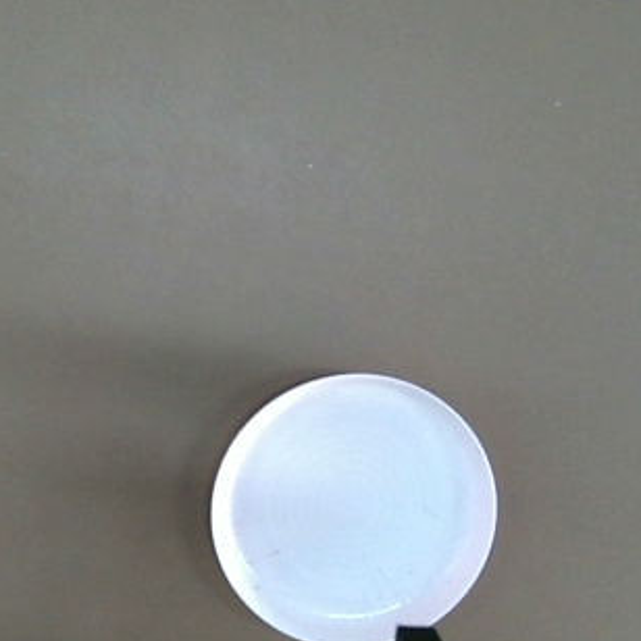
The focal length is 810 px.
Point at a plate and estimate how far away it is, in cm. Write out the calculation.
Pixel: (352, 492)
Endpoints: (213, 510), (496, 510)
Apparent span = 496 − 213 = 283 px
Real span ≈ 18.5 cm
Depth = focal length × real span / apparent span = 810 × 18.5 / 283 = 53.0 cm
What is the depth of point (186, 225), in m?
0.51
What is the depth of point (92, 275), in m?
0.52
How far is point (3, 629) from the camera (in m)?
0.55
